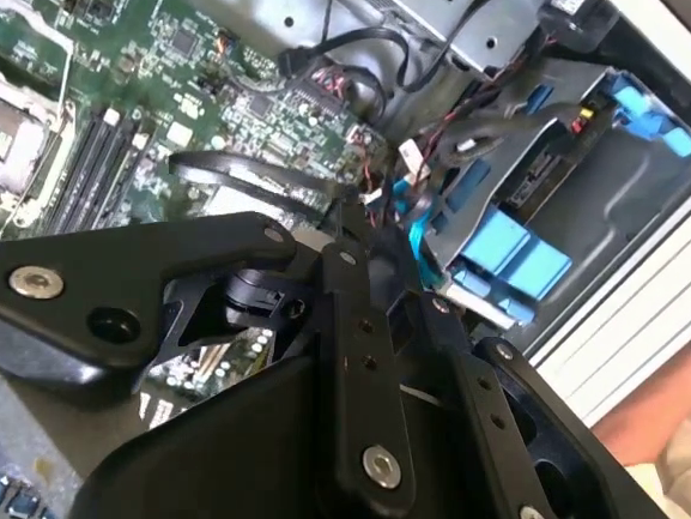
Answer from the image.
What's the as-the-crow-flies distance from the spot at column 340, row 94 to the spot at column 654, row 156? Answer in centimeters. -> 18.5 cm
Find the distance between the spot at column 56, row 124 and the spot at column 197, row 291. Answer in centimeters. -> 27.7 cm
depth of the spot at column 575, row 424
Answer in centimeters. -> 9.8 cm
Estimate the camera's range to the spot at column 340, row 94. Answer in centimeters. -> 31.0 cm
